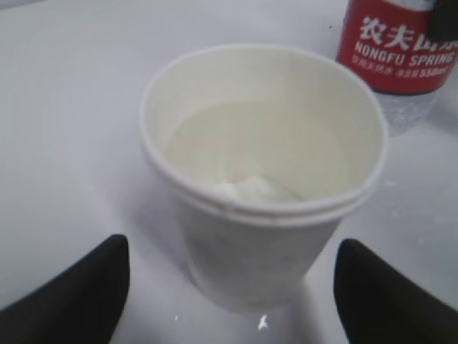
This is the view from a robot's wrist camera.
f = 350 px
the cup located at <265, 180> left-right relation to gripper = right
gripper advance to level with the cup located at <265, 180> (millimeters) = 59
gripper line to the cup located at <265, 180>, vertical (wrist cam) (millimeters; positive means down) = -1
